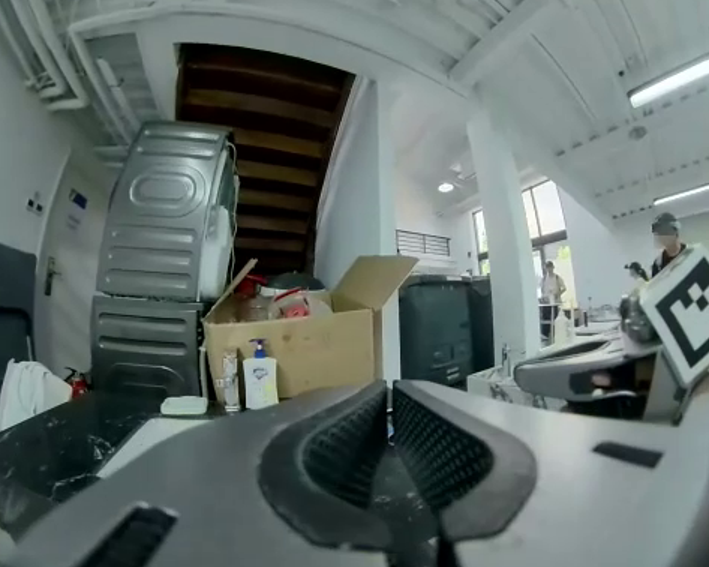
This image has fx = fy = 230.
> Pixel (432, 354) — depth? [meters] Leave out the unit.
1.235
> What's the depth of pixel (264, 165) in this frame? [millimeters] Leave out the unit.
1813
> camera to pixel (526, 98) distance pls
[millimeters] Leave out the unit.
1281
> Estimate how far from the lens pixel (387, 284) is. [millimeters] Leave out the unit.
853
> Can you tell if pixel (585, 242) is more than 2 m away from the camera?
Yes
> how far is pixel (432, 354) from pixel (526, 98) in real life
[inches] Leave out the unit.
91.7
